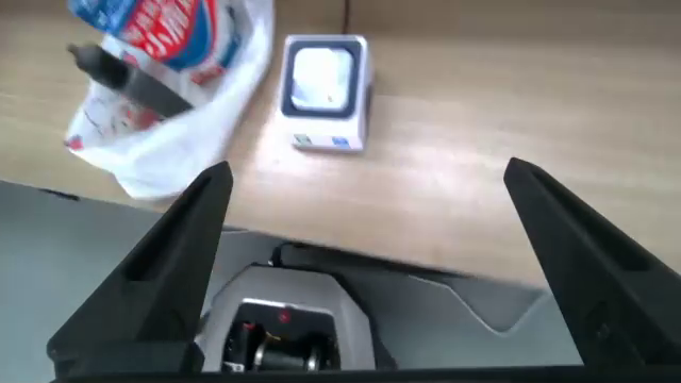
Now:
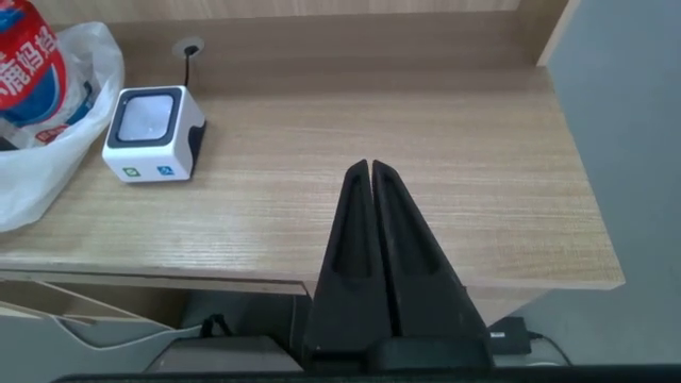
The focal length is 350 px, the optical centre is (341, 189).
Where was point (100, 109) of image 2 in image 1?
[256, 51]
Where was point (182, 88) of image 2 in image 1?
[361, 42]
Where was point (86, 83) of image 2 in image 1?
[231, 9]
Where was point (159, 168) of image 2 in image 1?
[333, 138]
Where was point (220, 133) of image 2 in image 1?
[389, 89]
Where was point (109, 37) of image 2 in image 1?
out of view
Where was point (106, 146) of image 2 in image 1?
[280, 112]
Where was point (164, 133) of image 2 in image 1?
[345, 105]
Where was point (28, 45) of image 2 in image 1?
out of view
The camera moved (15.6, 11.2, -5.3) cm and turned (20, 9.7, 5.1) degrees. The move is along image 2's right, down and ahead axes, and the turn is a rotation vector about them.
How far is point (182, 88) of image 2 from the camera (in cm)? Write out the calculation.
Match in image 1: (361, 42)
Lens distortion: small
Corrected for the turn = (361, 42) rotated by (-20, -9.7, -5.1) degrees = (295, 173)
Disparity in x = 295 - 182 = 113 px
Pixels from centre = 295 - 341 = -46 px
Depth = (focal length * move right - pixels from centre * move ahead) / disparity = (350 * 15.6 - (-46) * (-5.3)) / 113 = (5460 - 243.8) / 113 = 5216.2 / 113 = 46.2 cm
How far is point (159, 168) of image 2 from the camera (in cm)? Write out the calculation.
Match in image 1: (333, 138)
Lens distortion: small
Corrected for the turn = (333, 138) rotated by (-20, -9.7, -5.1) degrees = (273, 266)
Disparity in x = 273 - 159 = 114 px
Pixels from centre = 273 - 341 = -68 px
Depth = (focal length * move right - pixels from centre * move ahead) / disparity = (350 * 15.6 - (-68) * (-5.3)) / 114 = (5460 - 360.4) / 114 = 5099.6 / 114 = 44.7 cm
